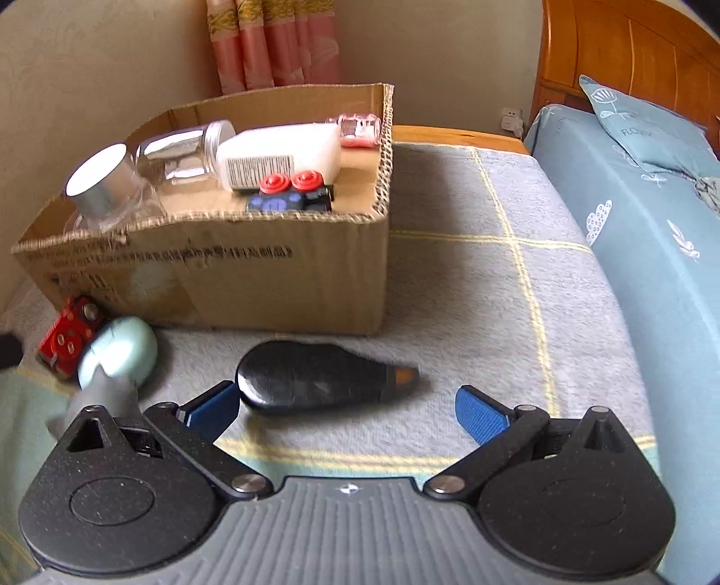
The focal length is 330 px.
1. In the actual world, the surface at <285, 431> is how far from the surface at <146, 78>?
around 58.3 cm
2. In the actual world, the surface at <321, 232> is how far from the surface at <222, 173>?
around 15.1 cm
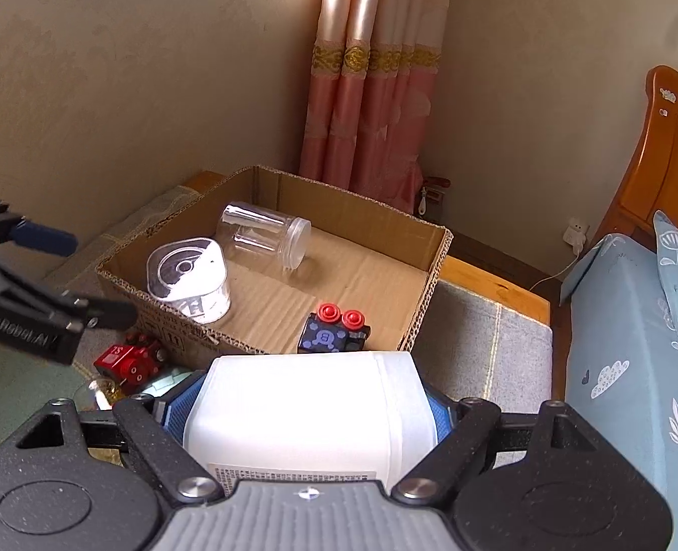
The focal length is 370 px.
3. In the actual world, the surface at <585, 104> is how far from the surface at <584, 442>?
around 132.9 cm
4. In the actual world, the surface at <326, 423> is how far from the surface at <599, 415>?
around 82.8 cm
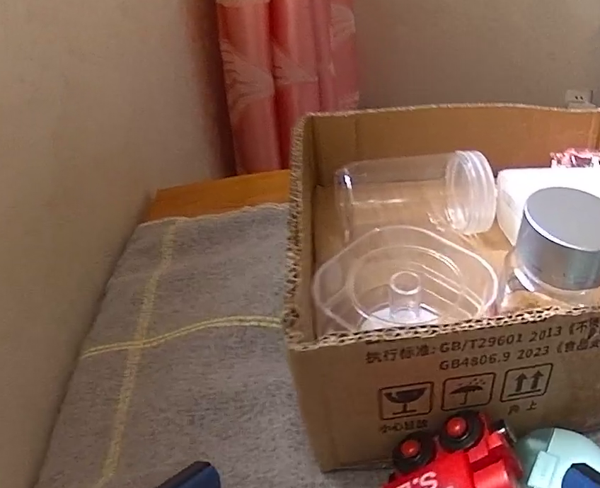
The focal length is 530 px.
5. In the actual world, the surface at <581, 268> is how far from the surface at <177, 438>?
around 19.2 cm
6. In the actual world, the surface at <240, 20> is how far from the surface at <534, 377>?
around 59.2 cm
